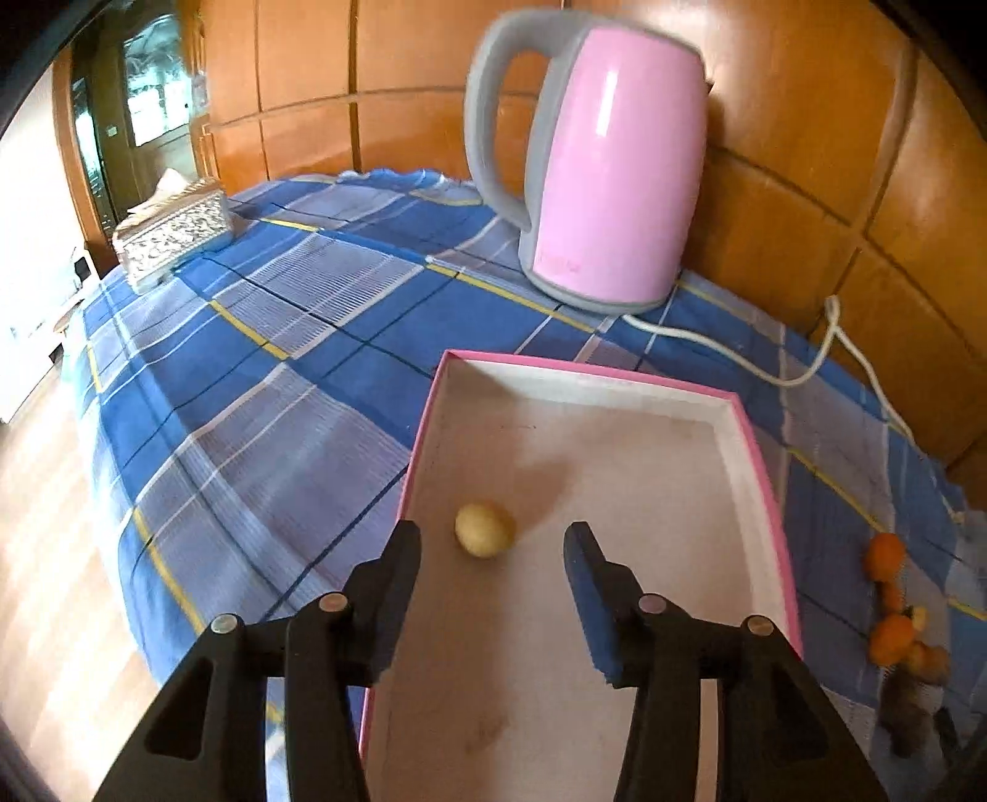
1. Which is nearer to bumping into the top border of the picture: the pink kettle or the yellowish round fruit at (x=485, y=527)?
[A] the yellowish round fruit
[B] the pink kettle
B
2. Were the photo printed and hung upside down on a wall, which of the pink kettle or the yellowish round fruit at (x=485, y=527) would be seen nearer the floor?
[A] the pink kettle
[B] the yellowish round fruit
A
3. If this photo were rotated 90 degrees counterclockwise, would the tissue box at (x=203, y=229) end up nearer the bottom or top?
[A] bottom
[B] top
A
